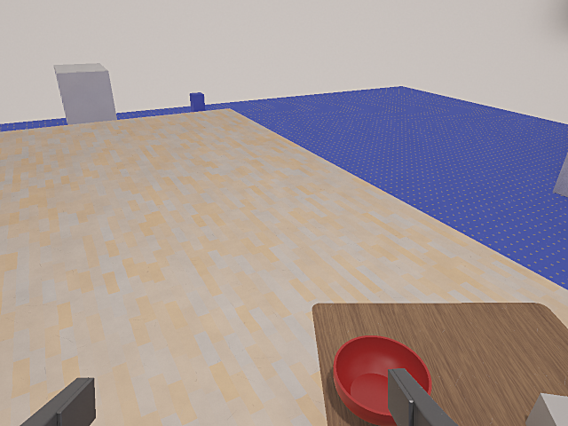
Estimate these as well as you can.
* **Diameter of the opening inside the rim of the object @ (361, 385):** 11 centimetres
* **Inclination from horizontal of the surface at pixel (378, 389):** 0°
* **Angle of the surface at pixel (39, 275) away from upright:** 90°
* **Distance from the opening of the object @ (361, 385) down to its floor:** 5 centimetres
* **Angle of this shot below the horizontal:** 28°
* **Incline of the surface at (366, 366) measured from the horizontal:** 42°
